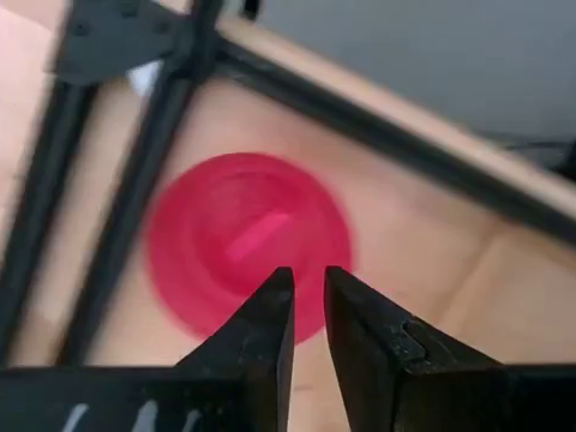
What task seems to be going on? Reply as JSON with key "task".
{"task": "moving the gripper over a round red dish, perhaps to pick it up"}

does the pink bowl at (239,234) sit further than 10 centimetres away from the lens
Yes

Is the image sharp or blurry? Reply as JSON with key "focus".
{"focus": "blurry"}

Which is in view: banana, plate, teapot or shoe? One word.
Plate

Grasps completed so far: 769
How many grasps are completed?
769 grasps

